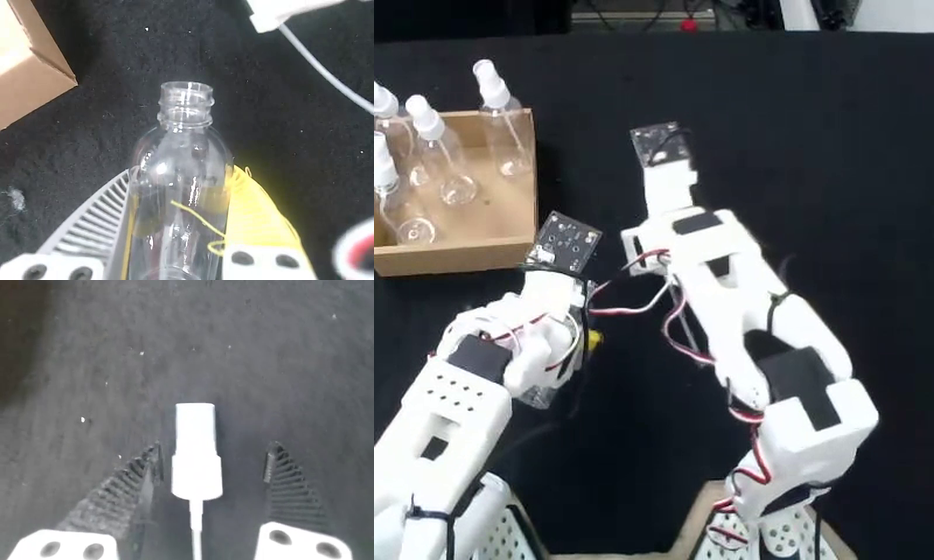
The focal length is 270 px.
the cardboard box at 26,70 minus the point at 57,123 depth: -44 mm
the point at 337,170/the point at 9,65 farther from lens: the point at 337,170
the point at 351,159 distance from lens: 163 mm
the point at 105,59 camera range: 171 mm
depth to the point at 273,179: 162 mm
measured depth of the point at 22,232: 163 mm
